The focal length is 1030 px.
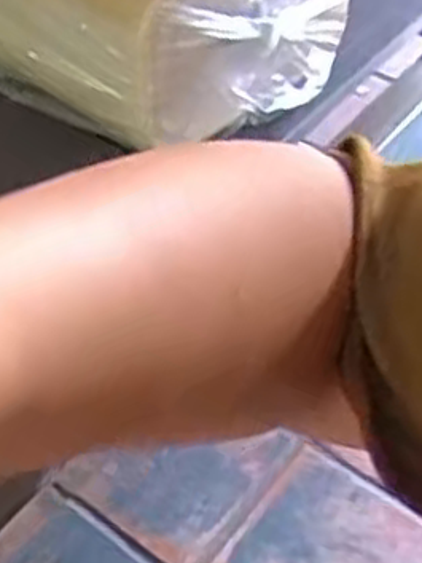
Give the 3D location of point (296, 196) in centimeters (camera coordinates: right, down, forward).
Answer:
(2.5, -2.5, 30.2)

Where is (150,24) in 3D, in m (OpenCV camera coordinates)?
(-0.033, -0.141, 0.555)

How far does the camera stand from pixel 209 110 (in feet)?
2.05

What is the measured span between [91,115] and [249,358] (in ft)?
1.27

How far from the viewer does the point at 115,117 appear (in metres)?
0.60

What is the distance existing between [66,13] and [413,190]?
325mm

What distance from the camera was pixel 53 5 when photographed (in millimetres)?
576

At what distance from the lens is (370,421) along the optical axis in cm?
31.5

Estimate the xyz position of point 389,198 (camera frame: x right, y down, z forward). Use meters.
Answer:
(0.052, -0.025, 0.310)

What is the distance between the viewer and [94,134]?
62.7 centimetres

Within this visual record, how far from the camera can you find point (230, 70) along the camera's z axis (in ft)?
2.04

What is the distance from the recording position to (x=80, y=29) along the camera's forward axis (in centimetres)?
57.3

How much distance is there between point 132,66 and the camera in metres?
0.57

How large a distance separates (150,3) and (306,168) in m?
0.26

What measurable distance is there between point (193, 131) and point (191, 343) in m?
0.41

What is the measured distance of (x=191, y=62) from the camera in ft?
1.96
